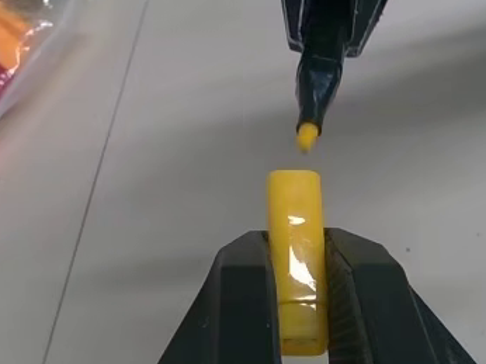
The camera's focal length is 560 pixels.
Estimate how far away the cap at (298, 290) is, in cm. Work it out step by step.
Actual size ≈ 3.2 cm
Opposite edges: (293, 171), (301, 356)
Size in pixels = √((301 - 293)² + (356 - 171)²) = 185 px
Depth = focal length × actual size / size in pixels = 560 × 3.2 / 185 = 9.7 cm
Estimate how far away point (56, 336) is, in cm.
25.0
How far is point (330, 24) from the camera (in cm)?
12.0
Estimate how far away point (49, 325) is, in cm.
25.5
